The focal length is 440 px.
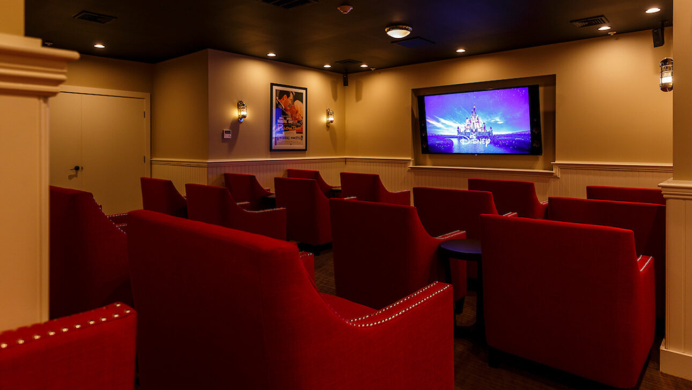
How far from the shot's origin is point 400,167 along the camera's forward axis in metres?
8.34

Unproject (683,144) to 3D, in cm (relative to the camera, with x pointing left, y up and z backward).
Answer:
(-182, 27, -236)

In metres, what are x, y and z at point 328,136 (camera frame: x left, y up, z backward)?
(0.35, 1.18, -8.78)

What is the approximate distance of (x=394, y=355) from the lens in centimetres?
154

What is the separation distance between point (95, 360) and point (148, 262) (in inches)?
29.1

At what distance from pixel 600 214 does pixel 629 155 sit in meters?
3.67

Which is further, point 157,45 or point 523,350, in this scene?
point 157,45

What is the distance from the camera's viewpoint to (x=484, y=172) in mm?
7344

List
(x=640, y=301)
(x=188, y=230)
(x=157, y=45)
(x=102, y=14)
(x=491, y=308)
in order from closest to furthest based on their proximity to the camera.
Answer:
(x=188, y=230)
(x=640, y=301)
(x=491, y=308)
(x=102, y=14)
(x=157, y=45)

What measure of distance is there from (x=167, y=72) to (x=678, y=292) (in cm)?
748

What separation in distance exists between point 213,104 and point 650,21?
19.7ft

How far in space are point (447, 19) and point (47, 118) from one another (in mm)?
5205

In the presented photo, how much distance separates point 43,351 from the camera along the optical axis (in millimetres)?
754

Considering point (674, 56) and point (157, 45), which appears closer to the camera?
point (674, 56)

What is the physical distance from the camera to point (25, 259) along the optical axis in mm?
878

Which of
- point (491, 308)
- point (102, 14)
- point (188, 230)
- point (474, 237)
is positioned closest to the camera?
point (188, 230)

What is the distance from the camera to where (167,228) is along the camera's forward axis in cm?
140

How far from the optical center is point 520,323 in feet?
7.58

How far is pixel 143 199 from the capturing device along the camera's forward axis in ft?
16.3

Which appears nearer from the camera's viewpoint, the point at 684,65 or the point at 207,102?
the point at 684,65

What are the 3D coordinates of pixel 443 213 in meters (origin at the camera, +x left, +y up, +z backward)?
(-0.86, -0.16, -3.81)

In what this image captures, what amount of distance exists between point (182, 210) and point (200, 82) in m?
2.87

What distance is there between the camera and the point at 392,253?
275cm
